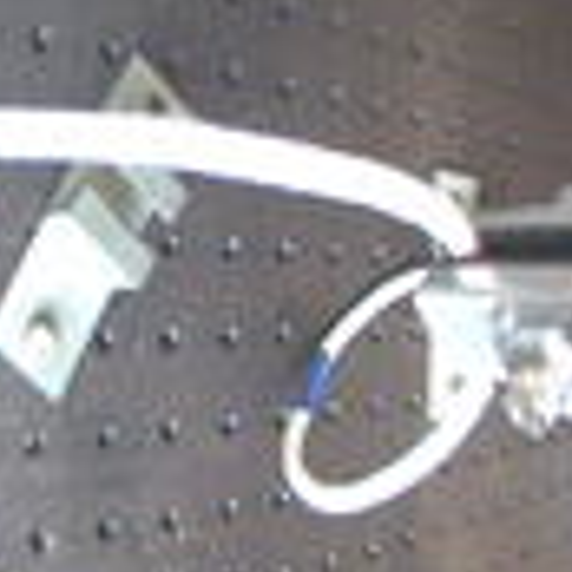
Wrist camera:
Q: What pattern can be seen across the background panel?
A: It has a regular grid of small dark dots that look like holes.
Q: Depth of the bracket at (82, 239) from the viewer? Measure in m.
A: Roughly 0.201 meters.
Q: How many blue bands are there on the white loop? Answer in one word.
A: One
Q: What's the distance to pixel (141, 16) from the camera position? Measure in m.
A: It's about 0.233 meters away.
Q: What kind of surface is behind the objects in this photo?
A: It is a dark grey-brown panel covered with rows of small holes.
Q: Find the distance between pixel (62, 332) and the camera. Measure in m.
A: 0.215 meters from the camera.
